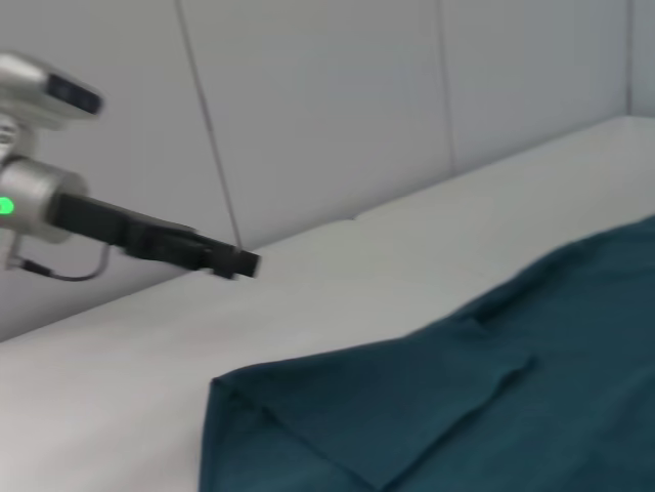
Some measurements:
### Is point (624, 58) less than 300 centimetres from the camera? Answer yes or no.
Yes

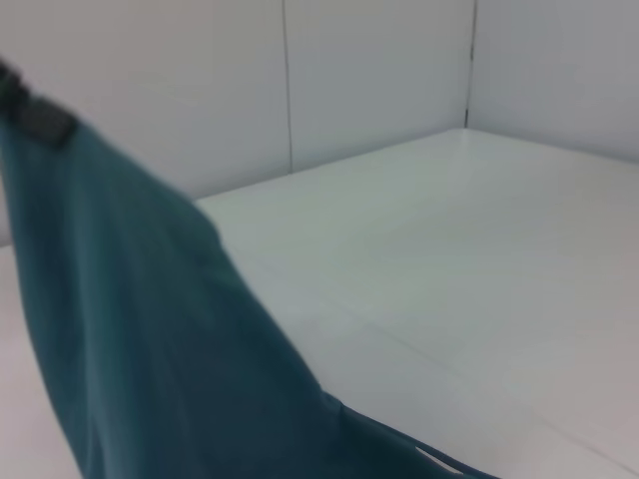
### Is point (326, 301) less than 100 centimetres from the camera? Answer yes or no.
Yes

